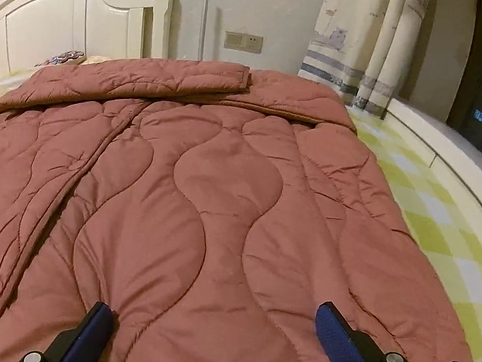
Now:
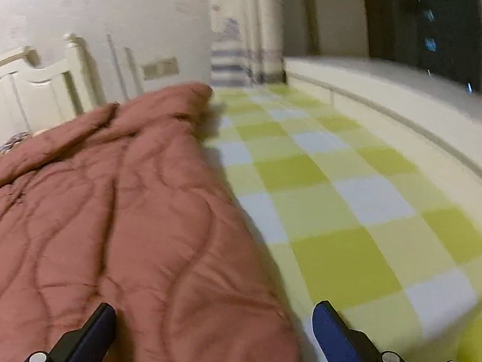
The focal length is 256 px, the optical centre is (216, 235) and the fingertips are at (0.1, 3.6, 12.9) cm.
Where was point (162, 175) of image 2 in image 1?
[363, 199]
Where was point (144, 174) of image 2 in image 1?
[340, 186]
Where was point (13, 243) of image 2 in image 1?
[155, 201]
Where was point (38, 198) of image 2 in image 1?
[177, 143]
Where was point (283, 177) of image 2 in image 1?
[425, 238]
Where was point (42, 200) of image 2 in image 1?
[188, 151]
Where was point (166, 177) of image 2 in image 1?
[370, 206]
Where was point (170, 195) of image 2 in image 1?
[386, 232]
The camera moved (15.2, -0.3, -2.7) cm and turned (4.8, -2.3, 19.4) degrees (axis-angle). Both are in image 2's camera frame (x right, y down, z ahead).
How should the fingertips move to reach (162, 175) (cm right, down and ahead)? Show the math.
In image 1: (363, 199)
Lens distortion: too large to triangulate
Estimated depth ~ 19.8 cm
Right of the camera ~ -4.3 cm
Down from the camera ~ -4.8 cm
Offset = (right, down, depth) - fingertips = (-4.3, -4.8, 19.8) - (0.1, 3.6, 12.9) = (-4.4, -8.4, 6.9) cm
Is that point where the fingertips would close? no
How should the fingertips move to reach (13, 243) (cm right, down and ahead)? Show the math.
In image 1: (155, 201)
Lens distortion: too large to triangulate
Estimated depth ~ 17.5 cm
Right of the camera ~ -18.1 cm
Down from the camera ~ 0.7 cm
Offset = (right, down, depth) - fingertips = (-18.1, 0.7, 17.5) - (0.1, 3.6, 12.9) = (-18.2, -2.9, 4.6) cm
Is that point where the fingertips would close? no
